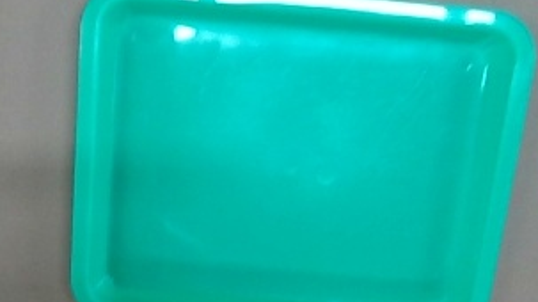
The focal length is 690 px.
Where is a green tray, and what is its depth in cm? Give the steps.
Pixel: (295, 155)
Edge pixels: (77, 146), (512, 183)
Size in pixels = sqrt((512 - 77)^2 + (183 - 146)^2) = 437 px
Physical size ≈ 33.4 cm
Depth = focal length * physical size / size in pixels = 690 * 33.4 / 437 = 52.7 cm
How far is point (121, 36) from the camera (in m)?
0.52
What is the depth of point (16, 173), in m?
0.55
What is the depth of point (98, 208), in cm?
54.1
